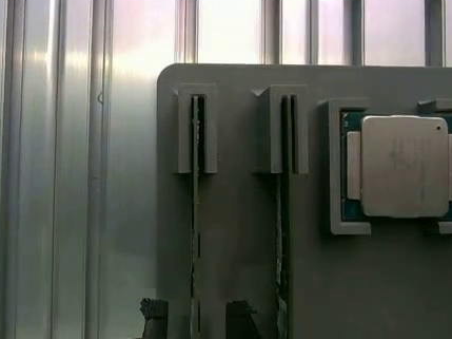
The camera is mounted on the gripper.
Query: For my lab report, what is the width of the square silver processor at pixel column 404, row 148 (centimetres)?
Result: 3.8 cm.
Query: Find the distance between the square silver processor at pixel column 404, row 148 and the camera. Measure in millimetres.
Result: 174 mm.
